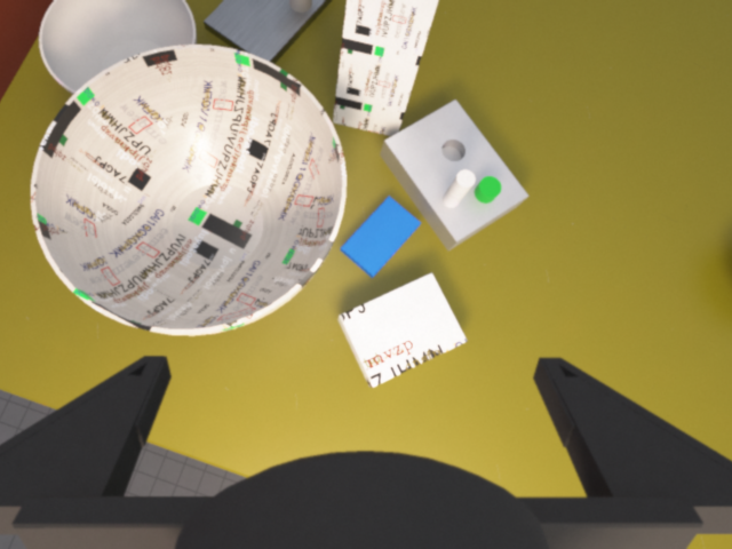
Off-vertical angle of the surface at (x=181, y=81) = 19 degrees
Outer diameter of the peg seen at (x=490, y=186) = 1.8 centimeters
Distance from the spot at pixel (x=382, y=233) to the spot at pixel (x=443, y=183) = 6.2 centimeters
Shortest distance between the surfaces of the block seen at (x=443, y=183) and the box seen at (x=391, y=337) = 3.2 centimeters
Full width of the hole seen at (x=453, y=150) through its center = 1.9 centimeters
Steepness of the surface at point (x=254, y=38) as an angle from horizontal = 0 degrees
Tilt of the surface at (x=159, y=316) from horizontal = 63 degrees
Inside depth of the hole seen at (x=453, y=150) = 1.2 centimeters
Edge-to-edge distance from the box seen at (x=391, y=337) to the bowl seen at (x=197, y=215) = 4.3 centimeters
